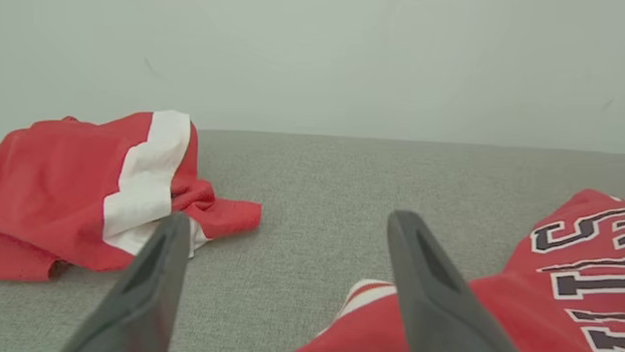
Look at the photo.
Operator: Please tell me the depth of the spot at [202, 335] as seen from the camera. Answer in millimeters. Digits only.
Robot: 241
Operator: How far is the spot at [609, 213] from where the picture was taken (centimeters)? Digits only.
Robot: 27.7
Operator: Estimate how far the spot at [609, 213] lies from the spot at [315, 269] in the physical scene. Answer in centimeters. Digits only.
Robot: 16.8
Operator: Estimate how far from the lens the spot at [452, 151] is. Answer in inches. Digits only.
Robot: 17.4
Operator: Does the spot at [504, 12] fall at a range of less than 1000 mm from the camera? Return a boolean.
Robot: True
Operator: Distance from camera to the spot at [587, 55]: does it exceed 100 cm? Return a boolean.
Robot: False
